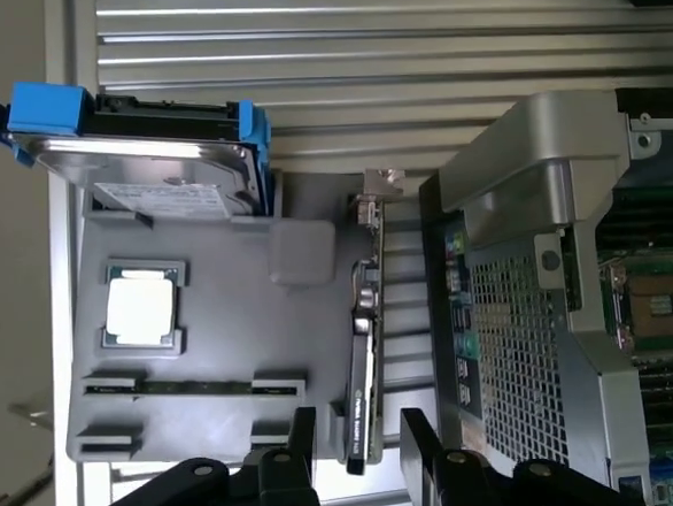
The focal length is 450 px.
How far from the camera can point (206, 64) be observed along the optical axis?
0.347m

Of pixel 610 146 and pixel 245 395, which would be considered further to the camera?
pixel 245 395

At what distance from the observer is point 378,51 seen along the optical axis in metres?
0.368

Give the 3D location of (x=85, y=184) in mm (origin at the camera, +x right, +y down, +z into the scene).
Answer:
(-131, -36, 231)

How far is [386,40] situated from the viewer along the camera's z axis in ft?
1.213

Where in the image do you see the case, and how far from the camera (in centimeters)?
(532, 315), 22.5 centimeters

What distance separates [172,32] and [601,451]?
380mm

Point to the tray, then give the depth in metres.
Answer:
(224, 338), 0.320 metres

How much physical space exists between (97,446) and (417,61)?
366 mm

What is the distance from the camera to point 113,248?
1.039 ft

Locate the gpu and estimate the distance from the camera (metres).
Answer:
(361, 338), 0.253 metres

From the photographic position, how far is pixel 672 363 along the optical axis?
13.48 inches

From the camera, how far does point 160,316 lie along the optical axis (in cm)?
30.2

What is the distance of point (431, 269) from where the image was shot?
33.5 centimetres

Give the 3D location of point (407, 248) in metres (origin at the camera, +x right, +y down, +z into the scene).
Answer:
(0.054, -0.003, 0.349)

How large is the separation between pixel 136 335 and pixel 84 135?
161mm

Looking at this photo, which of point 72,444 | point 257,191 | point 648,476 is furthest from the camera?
point 72,444

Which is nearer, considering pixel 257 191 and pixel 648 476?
pixel 648 476

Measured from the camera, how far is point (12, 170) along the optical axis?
115.9 centimetres

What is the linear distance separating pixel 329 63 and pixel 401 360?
0.785ft
